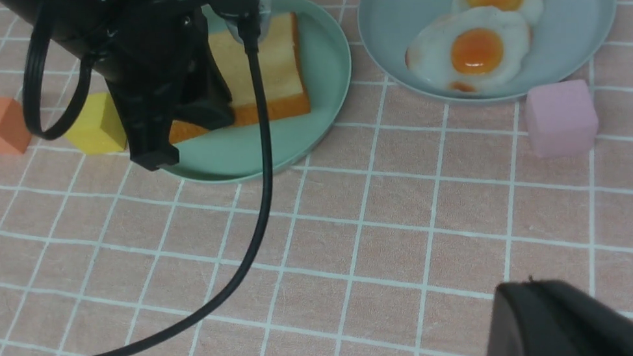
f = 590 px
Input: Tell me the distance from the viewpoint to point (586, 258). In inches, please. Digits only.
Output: 14.4
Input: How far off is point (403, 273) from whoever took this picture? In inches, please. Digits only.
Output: 15.1
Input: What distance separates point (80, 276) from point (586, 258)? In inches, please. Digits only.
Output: 13.6
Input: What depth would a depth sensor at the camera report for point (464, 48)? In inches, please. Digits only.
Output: 17.3
